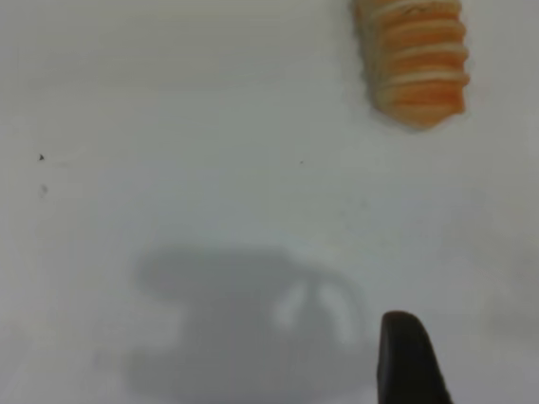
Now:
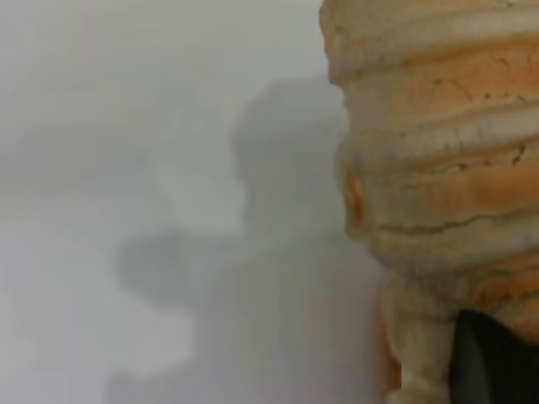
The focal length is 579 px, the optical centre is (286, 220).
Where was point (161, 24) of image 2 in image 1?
out of view
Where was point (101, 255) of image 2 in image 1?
out of view
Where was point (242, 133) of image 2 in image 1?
out of view
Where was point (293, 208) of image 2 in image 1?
out of view
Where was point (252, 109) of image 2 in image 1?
out of view
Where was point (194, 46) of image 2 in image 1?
out of view
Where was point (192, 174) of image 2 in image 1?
out of view
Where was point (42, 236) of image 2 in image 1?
out of view
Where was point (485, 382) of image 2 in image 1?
on the gripper
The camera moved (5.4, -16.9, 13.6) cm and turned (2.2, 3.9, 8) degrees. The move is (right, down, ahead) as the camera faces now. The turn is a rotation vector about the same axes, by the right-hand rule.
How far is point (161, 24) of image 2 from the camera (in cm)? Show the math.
In image 1: out of view, so can't triangulate
Estimated depth ≈ 28.9 cm
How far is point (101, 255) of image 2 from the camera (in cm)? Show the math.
In image 1: out of view, so can't triangulate
Estimated depth ≈ 26.8 cm
